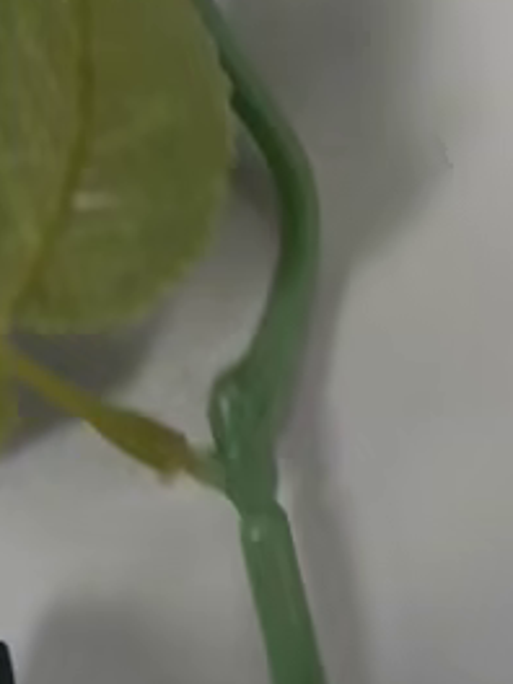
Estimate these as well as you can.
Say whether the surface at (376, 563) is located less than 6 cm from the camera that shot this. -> No
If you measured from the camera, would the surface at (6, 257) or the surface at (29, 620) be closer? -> surface at (6, 257)
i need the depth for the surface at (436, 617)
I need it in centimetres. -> 11.9
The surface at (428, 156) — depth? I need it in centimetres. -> 11.6
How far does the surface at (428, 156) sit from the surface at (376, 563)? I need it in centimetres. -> 4.7
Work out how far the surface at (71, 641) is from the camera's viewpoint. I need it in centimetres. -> 12.4
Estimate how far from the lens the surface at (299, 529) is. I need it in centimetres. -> 12.0
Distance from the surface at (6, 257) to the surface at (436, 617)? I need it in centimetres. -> 6.2
